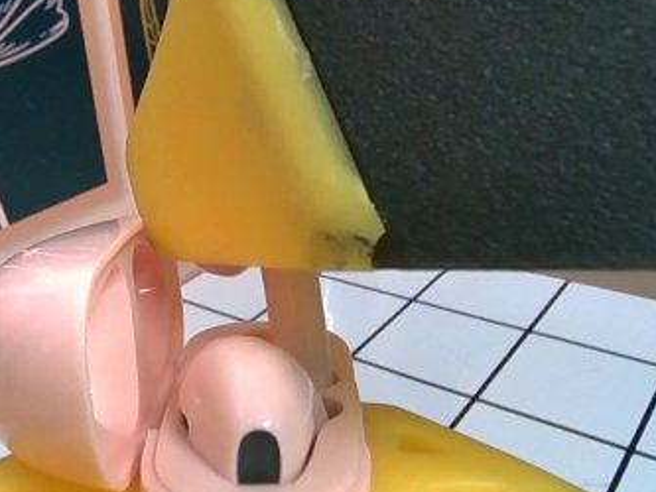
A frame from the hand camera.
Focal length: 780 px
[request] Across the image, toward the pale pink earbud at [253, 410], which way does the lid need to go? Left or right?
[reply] Right.
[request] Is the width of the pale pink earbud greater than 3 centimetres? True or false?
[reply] False.
